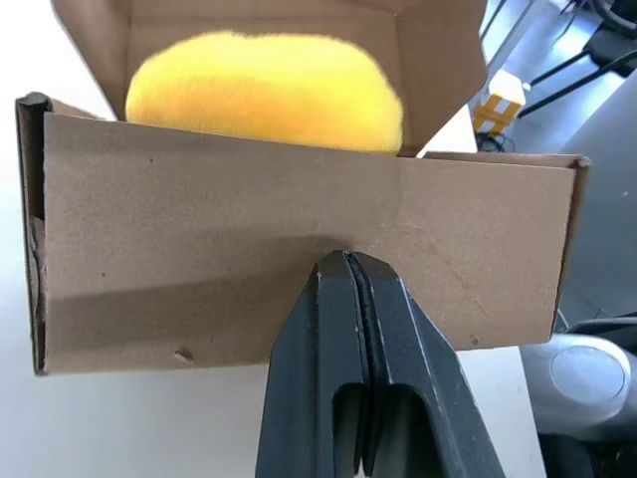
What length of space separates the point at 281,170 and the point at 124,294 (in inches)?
1.88

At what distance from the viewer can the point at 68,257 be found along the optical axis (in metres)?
0.09

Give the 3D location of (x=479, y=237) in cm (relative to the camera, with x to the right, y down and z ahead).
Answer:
(4.6, -0.1, 11.2)

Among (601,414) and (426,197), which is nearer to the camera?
(426,197)

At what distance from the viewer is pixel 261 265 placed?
10.0 centimetres

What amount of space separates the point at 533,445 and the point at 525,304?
60mm

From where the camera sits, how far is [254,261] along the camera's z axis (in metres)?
0.10

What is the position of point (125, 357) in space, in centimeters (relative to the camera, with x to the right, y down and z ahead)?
(-4.6, 2.8, 9.5)

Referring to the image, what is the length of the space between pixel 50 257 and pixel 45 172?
0.75 inches

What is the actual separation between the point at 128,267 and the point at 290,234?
39 millimetres

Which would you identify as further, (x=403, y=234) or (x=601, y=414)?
(x=601, y=414)

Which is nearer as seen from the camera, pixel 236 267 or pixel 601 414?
pixel 236 267

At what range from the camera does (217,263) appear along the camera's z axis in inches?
3.84

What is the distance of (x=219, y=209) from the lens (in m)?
0.10

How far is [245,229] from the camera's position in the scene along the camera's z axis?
97 millimetres

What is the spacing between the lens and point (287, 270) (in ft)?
0.33

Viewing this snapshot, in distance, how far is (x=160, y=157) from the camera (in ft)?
0.30

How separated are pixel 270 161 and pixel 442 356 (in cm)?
6.0

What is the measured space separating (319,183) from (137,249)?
1.85 inches

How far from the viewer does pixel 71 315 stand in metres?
0.09

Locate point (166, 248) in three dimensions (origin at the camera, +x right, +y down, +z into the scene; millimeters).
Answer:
(-36, 2, 95)
